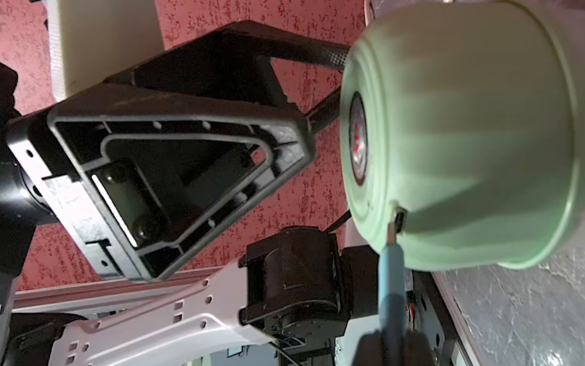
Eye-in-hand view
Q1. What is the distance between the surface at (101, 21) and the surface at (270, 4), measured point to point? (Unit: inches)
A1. 17.3

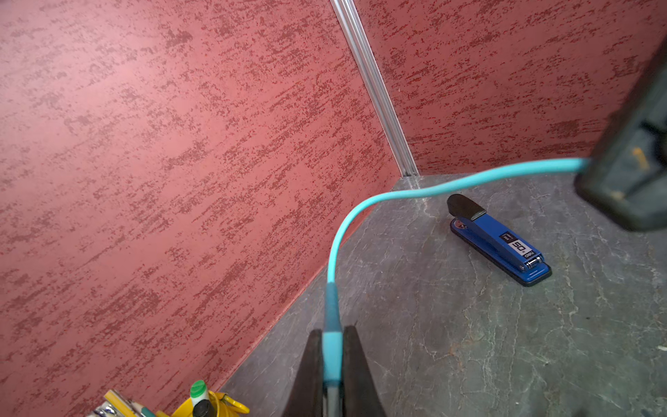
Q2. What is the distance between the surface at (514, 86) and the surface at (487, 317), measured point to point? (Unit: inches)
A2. 15.6

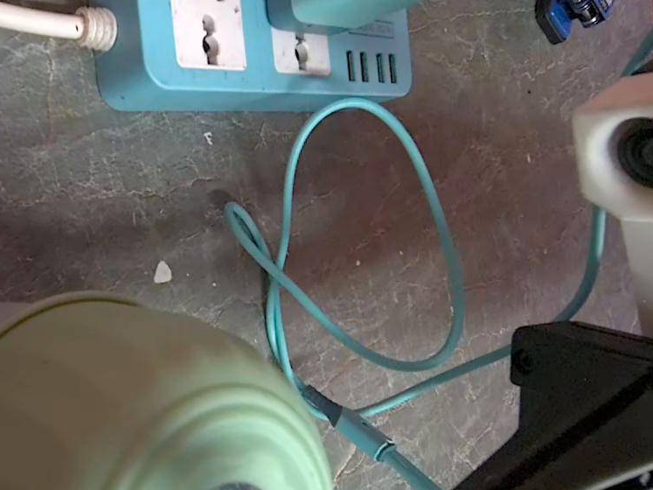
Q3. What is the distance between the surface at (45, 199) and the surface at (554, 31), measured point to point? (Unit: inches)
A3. 16.7

